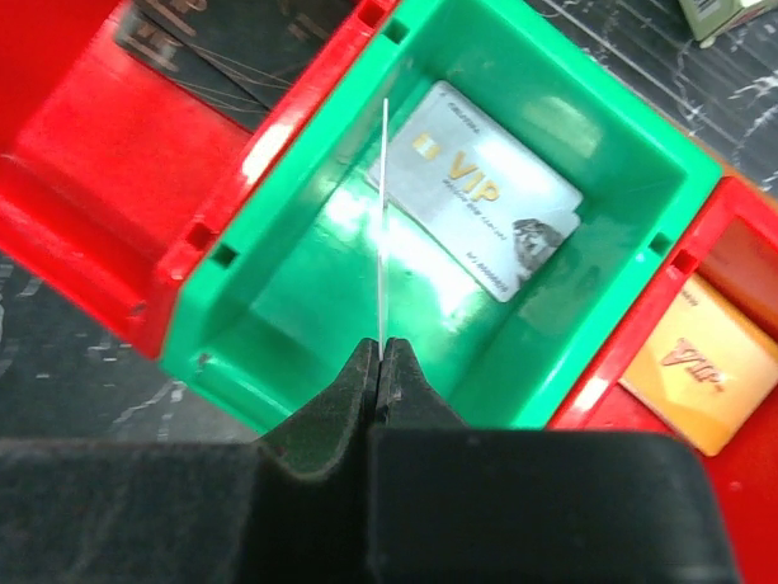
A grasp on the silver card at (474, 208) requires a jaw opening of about 5.9cm.
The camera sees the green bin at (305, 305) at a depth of 25.0cm.
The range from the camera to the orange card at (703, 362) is 25.3cm.
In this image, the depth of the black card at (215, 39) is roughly 22.8cm.
